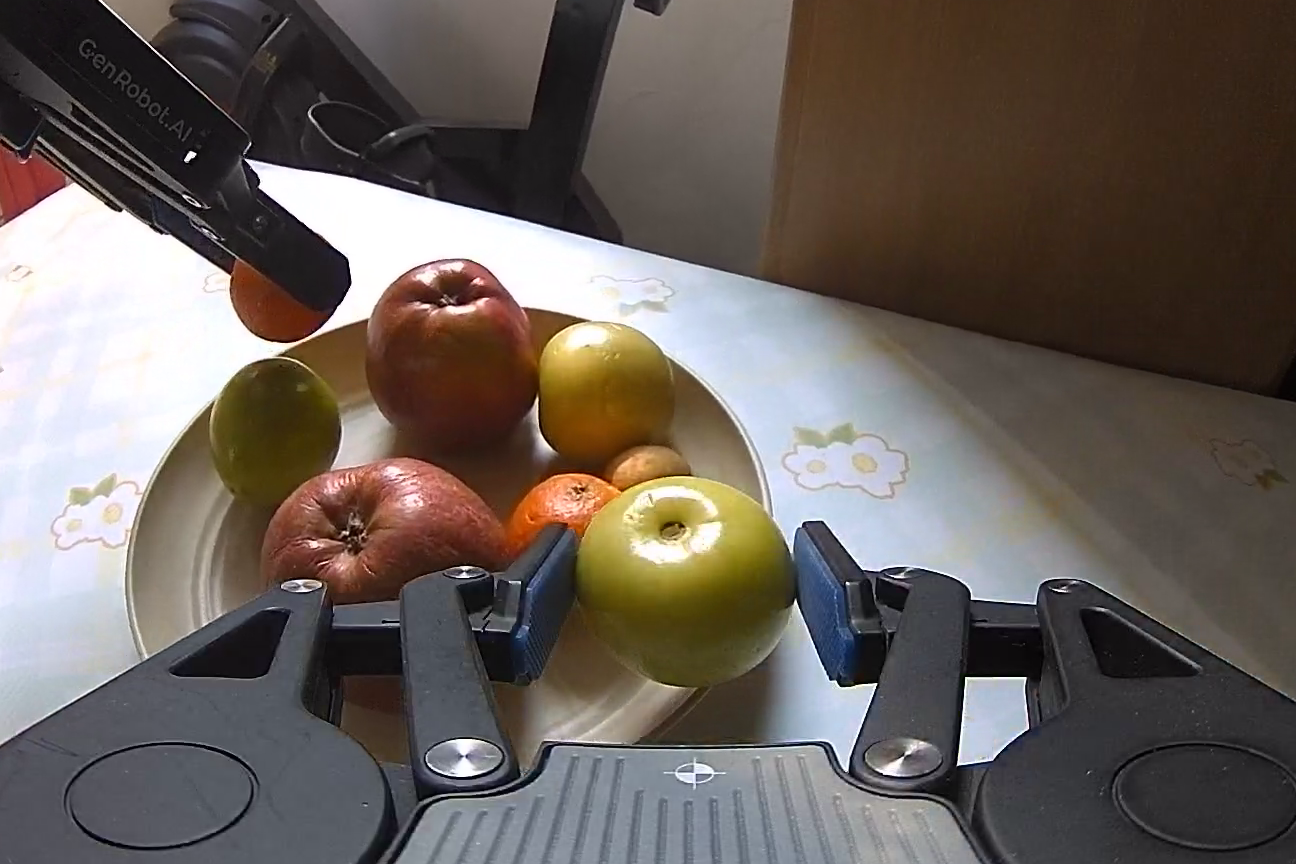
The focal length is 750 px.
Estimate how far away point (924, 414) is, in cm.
28.8
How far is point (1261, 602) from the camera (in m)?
0.208
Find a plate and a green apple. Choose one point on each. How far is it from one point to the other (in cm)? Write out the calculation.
Plate: at (195, 538), depth ≈ 19.6 cm
Green apple: at (683, 570), depth ≈ 12.4 cm
Offset in the image plane ≈ 15.6 cm
Depth offset = 19.6 - 12.4 = 7.2 cm
Straight-line distance = √(offset in the image plane² + depth offset²) = √(15.6² + 7.2²) = 17.2 cm
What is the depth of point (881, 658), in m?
0.094
